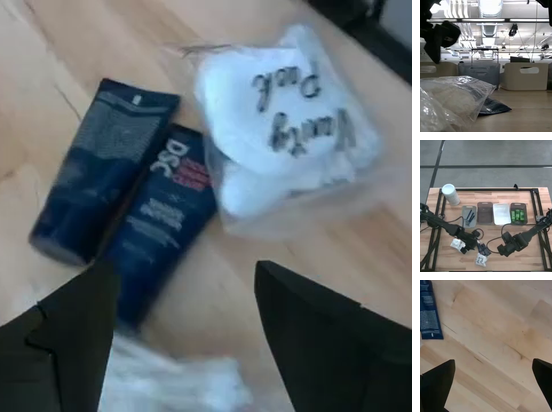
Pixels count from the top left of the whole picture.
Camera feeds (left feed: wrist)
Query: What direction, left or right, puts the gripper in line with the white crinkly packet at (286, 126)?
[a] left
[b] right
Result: [b] right
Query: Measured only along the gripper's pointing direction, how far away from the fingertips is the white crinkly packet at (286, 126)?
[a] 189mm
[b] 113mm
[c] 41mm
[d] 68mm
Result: [d] 68mm
